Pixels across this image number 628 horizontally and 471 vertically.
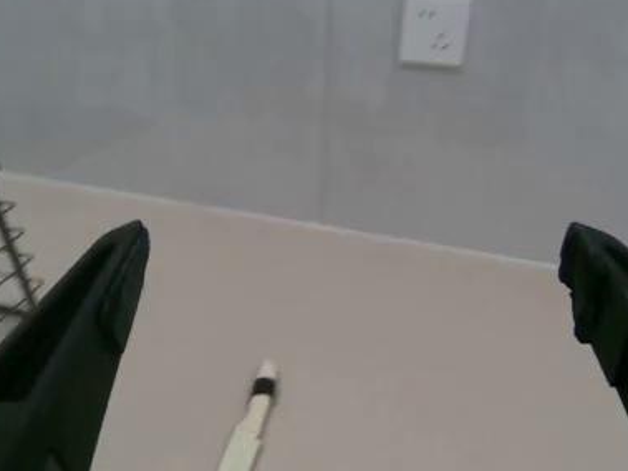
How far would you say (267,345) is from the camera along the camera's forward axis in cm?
59.0

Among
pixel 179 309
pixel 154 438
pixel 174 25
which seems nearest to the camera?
pixel 154 438

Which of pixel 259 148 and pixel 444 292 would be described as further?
pixel 259 148

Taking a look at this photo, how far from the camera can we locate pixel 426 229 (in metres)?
0.840

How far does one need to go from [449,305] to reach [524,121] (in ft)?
0.904

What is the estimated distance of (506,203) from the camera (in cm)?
79.1

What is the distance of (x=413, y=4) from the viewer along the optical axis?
70.2cm

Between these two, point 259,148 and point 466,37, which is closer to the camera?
point 466,37

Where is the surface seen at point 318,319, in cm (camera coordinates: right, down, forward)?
(0.6, 9.8, 62.7)

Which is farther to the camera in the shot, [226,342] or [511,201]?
[511,201]

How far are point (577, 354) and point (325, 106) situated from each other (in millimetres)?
474

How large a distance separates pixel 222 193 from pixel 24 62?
394mm

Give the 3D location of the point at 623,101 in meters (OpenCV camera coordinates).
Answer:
(0.388, -0.167, 0.674)

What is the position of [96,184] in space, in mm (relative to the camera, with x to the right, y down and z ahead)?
(-389, -90, 979)

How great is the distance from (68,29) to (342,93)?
454 mm

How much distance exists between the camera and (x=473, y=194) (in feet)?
2.626

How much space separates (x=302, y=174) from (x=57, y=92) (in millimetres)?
449

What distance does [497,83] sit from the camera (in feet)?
2.342

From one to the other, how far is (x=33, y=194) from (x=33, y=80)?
0.198 meters

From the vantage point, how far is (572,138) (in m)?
0.715

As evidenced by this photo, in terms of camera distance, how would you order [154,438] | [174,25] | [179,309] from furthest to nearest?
[174,25]
[179,309]
[154,438]

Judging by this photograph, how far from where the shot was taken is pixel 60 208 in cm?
85.1

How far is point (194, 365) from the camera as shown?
563mm
